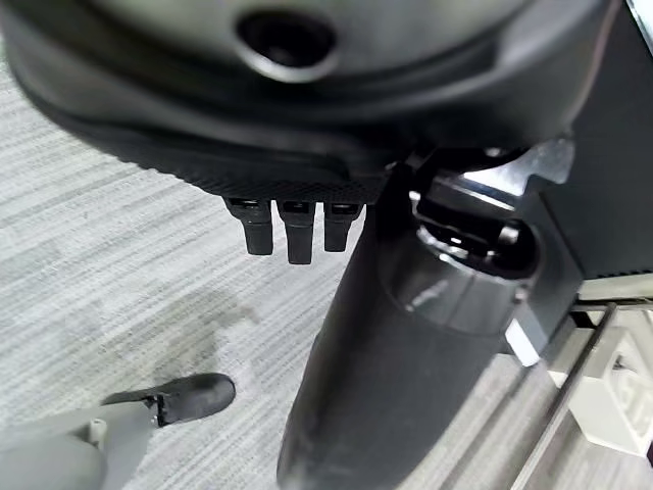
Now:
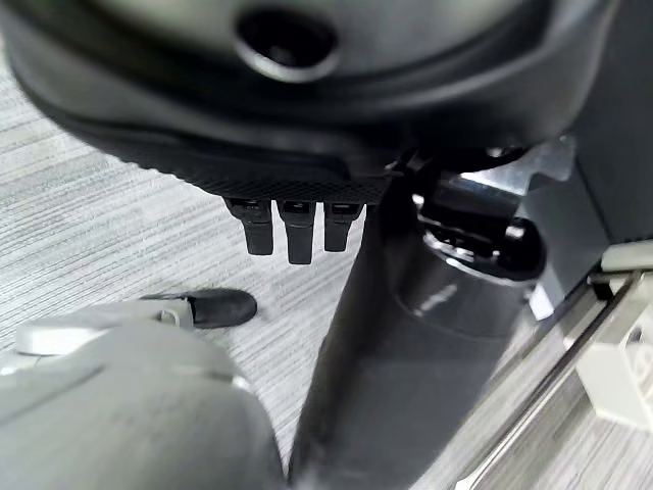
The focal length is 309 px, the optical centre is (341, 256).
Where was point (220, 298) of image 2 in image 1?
[194, 388]
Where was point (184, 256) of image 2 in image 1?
[152, 345]
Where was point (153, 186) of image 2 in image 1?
[113, 273]
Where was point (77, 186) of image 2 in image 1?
[28, 285]
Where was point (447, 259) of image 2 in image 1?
moved
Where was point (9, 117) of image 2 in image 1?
out of view
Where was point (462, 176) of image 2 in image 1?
moved
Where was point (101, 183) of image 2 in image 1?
[55, 278]
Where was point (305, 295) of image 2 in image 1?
[287, 366]
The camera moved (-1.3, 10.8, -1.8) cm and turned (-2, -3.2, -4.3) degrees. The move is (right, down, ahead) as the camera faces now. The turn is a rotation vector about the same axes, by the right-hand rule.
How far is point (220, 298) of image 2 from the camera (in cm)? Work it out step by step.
Match in image 1: (194, 388)
Lens distortion: small
With the camera's turn undone = (194, 388) rotated by (2, 3.2, 4.3) degrees = (208, 362)
Shift in y = 362 - 298 = 64 px
Pixels from centre = 362 - 256 = 106 px
Depth = (focal length * move down - pixels from centre * move ahead) / shift = (309 * 10.8 - 106 * (-1.8)) / 64 = (3337.2 - (-190.8)) / 64 = 3528 / 64 = 55.1 cm
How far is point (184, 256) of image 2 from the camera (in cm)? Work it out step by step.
Match in image 1: (152, 345)
Lens distortion: small
With the camera's turn undone = (152, 345) rotated by (2, 3.2, 4.3) degrees = (171, 318)
Shift in y = 318 - 256 = 62 px
Pixels from centre = 318 - 256 = 62 px
Depth = (focal length * move down - pixels from centre * move ahead) / shift = (309 * 10.8 - 62 * (-1.8)) / 62 = (3337.2 - (-111.6)) / 62 = 3448.8 / 62 = 55.6 cm
